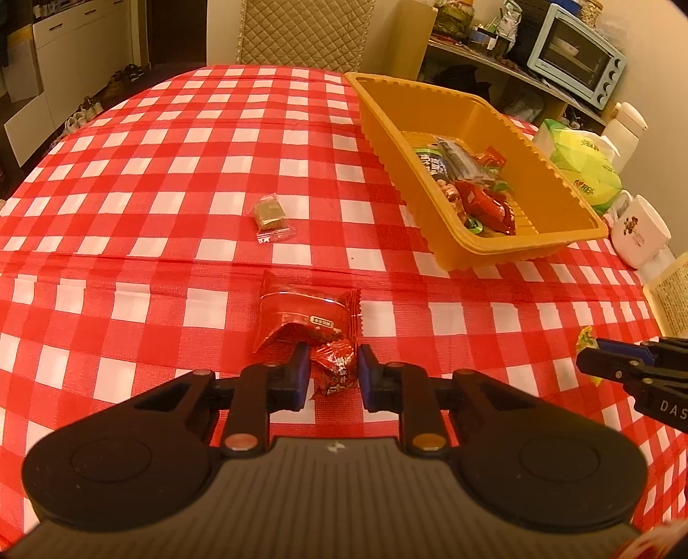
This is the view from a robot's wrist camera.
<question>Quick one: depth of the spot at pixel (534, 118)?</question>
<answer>0.976 m from the camera.</answer>
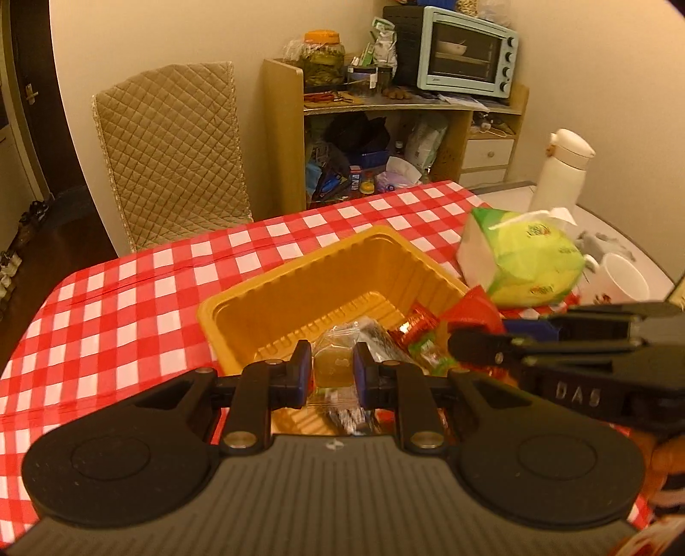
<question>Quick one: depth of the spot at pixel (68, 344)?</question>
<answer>0.279 m from the camera.</answer>
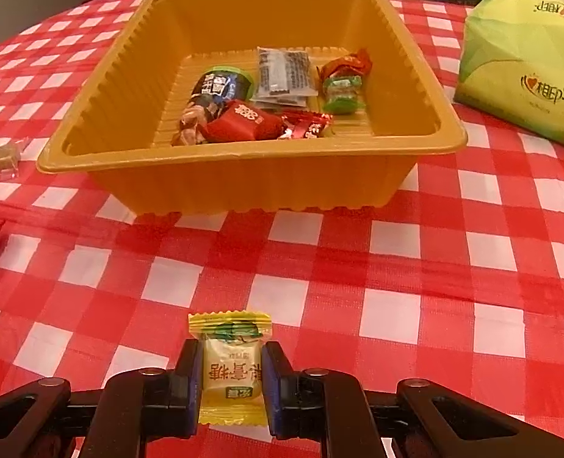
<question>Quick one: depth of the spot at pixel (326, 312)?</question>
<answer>0.216 m from the camera.</answer>
